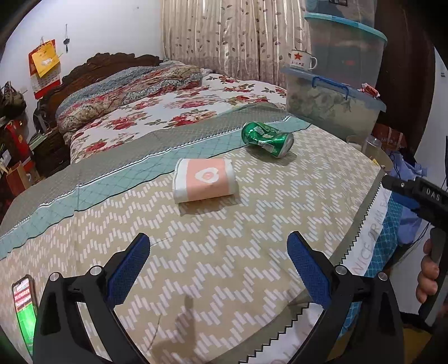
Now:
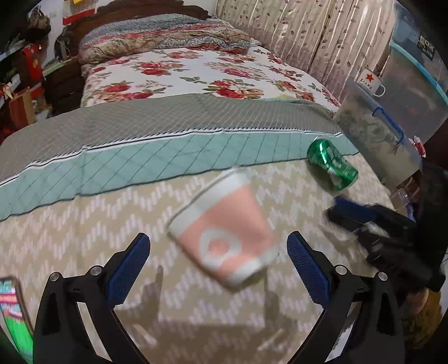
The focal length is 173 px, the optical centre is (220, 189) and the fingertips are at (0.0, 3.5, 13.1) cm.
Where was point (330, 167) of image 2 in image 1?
[259, 140]
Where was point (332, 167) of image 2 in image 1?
[262, 139]
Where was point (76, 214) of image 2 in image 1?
[75, 220]
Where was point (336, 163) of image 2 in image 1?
[268, 135]
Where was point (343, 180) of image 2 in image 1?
[275, 145]
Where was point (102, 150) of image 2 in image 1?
[89, 184]
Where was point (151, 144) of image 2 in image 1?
[121, 172]
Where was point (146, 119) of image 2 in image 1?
[117, 158]
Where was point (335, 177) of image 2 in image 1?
[266, 146]
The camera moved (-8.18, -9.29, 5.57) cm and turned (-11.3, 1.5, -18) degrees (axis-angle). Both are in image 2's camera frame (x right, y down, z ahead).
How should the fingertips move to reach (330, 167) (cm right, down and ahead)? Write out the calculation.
Same point in image 1: (259, 140)
Lens distortion: too large to triangulate
Estimated depth ≈ 25.0 cm
Right of the camera ≈ 18.7 cm
Down from the camera ≈ -3.6 cm
Offset = (right, down, depth) − fingertips = (18.7, -3.6, 25.0) − (0.0, 3.5, 13.1) = (18.7, -7.1, 11.9) cm
Between the fingers? no
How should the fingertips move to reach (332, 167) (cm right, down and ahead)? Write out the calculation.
Same point in image 1: (262, 139)
Lens distortion: too large to triangulate
Estimated depth ≈ 25.1 cm
Right of the camera ≈ 19.3 cm
Down from the camera ≈ -3.8 cm
Offset = (right, down, depth) − fingertips = (19.3, -3.8, 25.1) − (0.0, 3.5, 13.1) = (19.3, -7.3, 12.0) cm
Between the fingers? no
